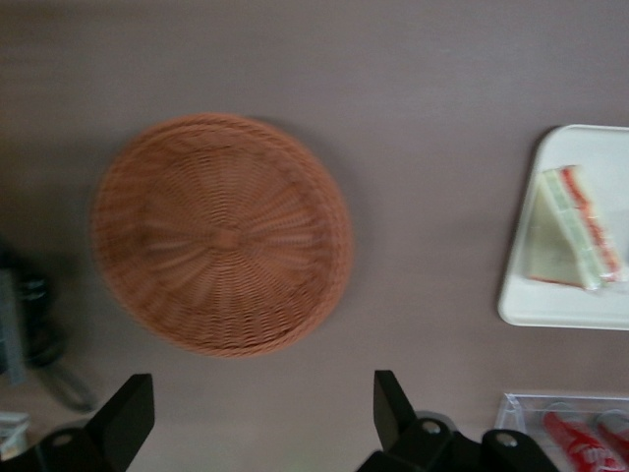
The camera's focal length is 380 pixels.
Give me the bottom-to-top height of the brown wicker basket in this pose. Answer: I'd say 2.3in.
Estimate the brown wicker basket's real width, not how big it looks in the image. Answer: 11.4in wide.
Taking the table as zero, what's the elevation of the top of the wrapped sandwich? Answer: Its top is 3.6in up.
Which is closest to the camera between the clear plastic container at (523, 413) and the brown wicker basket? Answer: It's the brown wicker basket.
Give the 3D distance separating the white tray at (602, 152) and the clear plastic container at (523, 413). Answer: Straight line: 15.6in.
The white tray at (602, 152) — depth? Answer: Depth: 17.7in.
